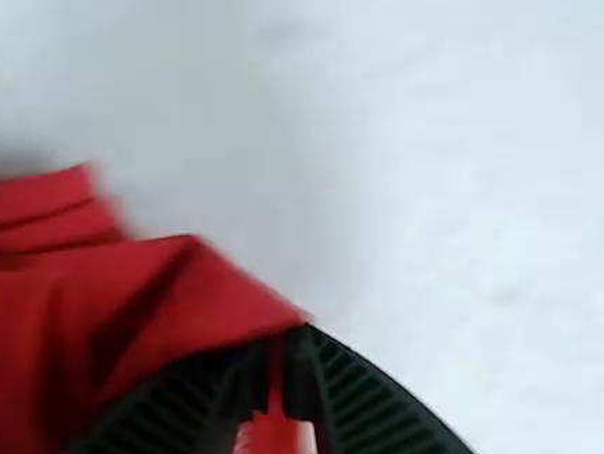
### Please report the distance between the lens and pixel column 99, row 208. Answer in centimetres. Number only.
13.2

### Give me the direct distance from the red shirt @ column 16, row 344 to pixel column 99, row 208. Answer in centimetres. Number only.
3.2

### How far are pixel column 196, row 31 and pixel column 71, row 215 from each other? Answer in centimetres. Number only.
5.0

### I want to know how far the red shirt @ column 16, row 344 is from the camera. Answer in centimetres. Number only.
12.3

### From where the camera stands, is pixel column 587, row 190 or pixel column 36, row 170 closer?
pixel column 36, row 170

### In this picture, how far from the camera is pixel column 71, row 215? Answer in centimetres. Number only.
13.0

